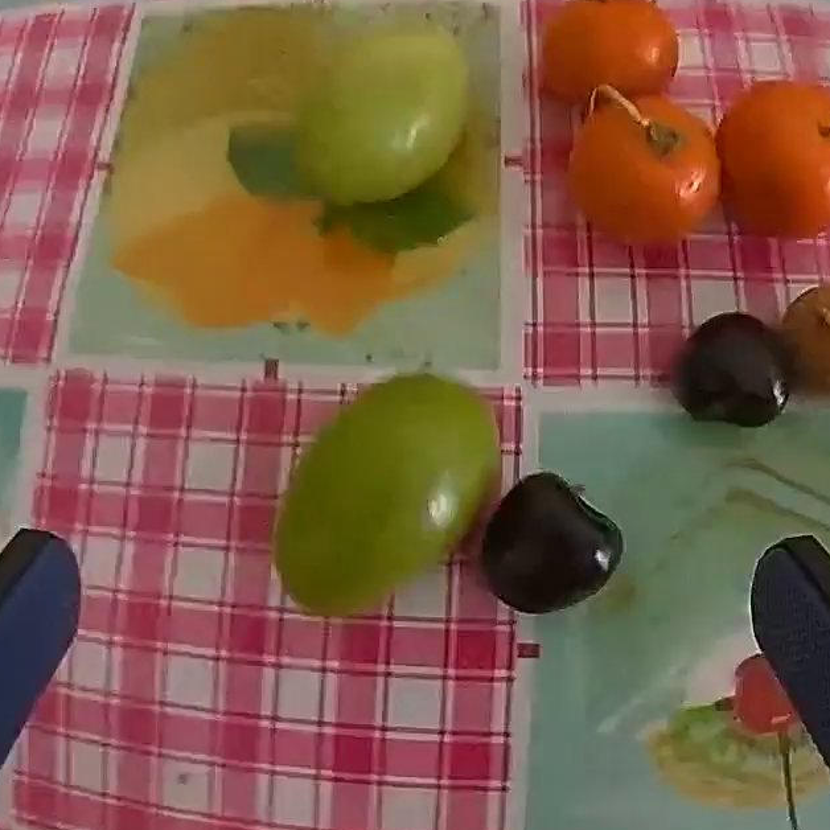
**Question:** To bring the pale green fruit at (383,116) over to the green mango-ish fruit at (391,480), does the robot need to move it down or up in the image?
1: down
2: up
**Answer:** 1: down

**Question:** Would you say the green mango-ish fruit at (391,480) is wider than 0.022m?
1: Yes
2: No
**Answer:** 1: Yes

